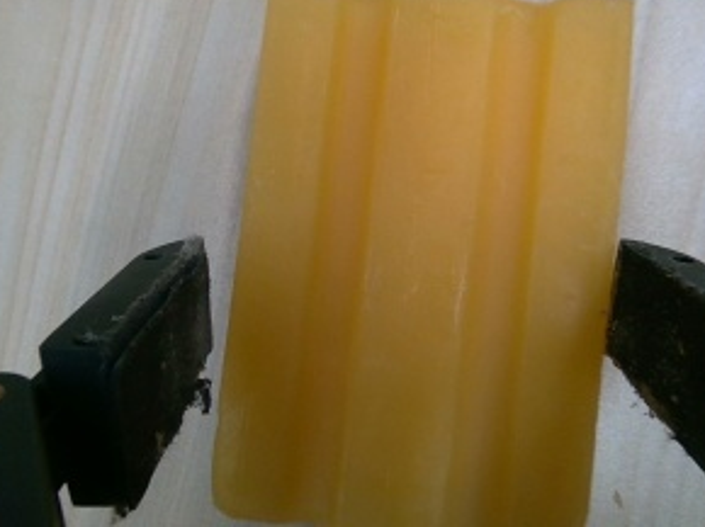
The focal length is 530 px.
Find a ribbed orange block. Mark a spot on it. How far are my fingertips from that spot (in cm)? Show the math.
Where the fingertips would meet: pixel (407, 270), depth ~ 11.4 cm
Ribbed orange block: pixel (416, 338), depth ~ 9.9 cm
Ahead = object depth - fingertip depth = 9.9 - 11.4 = -1.5 cm
Right of the fingertips ~ 0.1 cm
Down from the fingertips ~ 1.2 cm
Straight-line distance = sqrt(ahead**2 + right**2 + down**2) = sqrt((-1.5)**2 + 0.1**2 + 1.2**2) = 1.9 cm
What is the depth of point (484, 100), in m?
0.101
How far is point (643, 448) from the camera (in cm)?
12.3
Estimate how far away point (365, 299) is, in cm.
9.7
